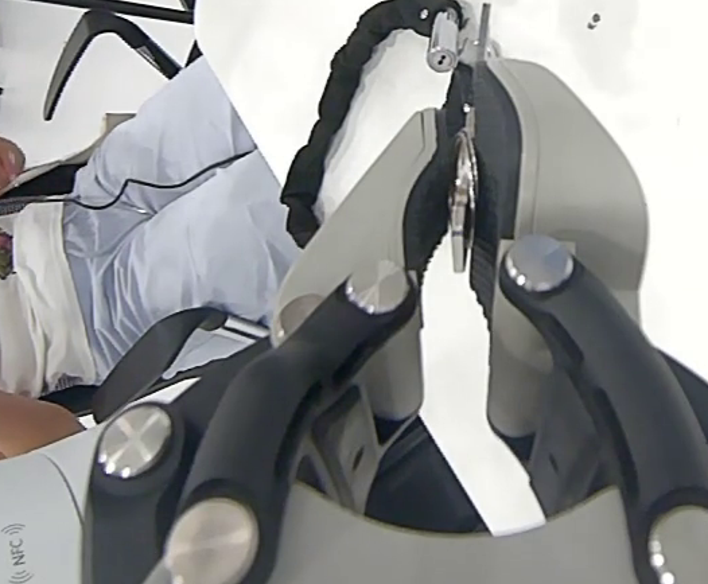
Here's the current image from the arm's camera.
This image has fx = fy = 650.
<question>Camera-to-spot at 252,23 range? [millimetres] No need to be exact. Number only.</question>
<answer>616</answer>
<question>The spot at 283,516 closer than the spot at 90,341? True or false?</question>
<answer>True</answer>
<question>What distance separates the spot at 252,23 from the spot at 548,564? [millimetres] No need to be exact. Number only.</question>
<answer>632</answer>
